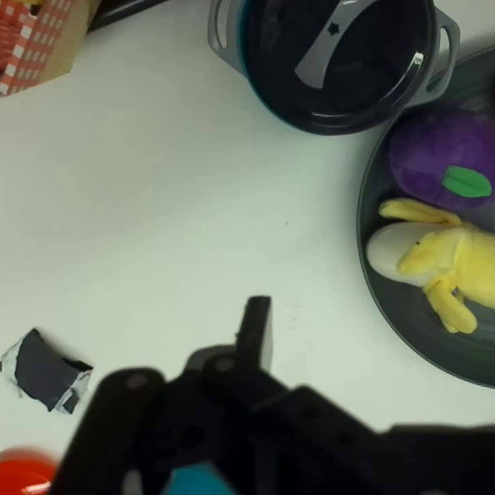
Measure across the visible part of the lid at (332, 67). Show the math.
Actual size ~ 10.8 cm
Edges: (243, 67), (427, 67)
Size in pixels = 427 - 243 = 184 px
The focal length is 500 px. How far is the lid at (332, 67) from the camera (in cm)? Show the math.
Distance from the camera = focal length * actual size / size in pixels = 500 * 10.8 / 184 = 29.3 cm
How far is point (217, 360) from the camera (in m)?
0.116
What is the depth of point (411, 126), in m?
0.332
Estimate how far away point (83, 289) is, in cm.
41.3
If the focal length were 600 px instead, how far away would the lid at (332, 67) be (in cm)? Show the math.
Distance from the camera = focal length * actual size / size in pixels = 600 * 10.8 / 184 = 35.2 cm
